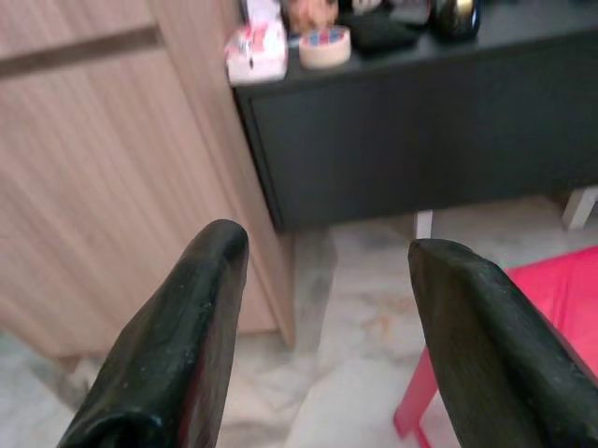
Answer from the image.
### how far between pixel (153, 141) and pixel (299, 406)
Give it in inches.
Close to 23.6 in.

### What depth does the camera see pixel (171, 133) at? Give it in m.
Estimated at 0.484 m.

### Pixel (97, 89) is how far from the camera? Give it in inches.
Estimated at 17.3 in.

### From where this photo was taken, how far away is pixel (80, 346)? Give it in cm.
It's about 84.1 cm away.

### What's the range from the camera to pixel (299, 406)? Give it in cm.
Pixel (299, 406) sits about 78.5 cm away.

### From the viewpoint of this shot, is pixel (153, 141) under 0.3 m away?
no

